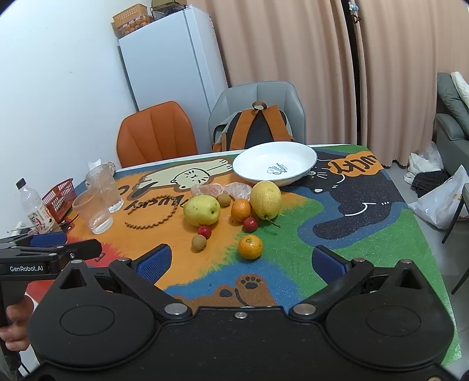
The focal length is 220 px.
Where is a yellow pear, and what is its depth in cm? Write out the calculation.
Location: (266, 195)
Edges: (249, 200), (281, 200)
Size in pixels = 281 - 249 = 32 px
Actual size ≈ 5.6 cm
Depth = focal length · actual size / size in pixels = 220 · 5.6 / 32 = 38.5 cm
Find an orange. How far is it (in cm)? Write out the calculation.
Location: (249, 246)
Edges: (237, 246), (262, 246)
Size in pixels = 262 - 237 = 25 px
Actual size ≈ 3.8 cm
Depth = focal length · actual size / size in pixels = 220 · 3.8 / 25 = 33.4 cm
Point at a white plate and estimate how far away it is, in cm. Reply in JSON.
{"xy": [282, 163], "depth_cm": 55.7}
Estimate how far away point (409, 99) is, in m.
1.271
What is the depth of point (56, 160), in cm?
71.5
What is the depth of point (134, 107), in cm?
125.3
